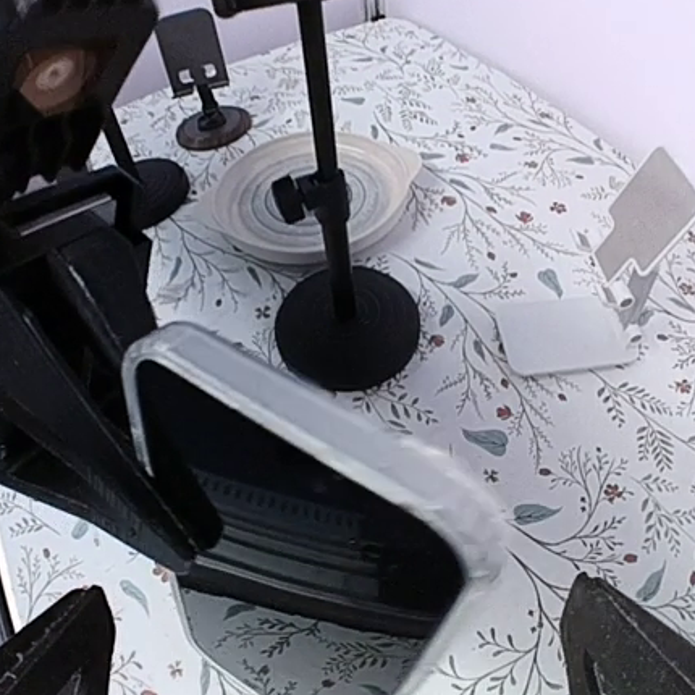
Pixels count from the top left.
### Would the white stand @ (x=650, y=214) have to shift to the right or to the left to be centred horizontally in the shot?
left

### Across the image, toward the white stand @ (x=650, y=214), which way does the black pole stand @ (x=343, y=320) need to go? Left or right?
right

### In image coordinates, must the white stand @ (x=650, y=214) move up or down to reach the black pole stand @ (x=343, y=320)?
down

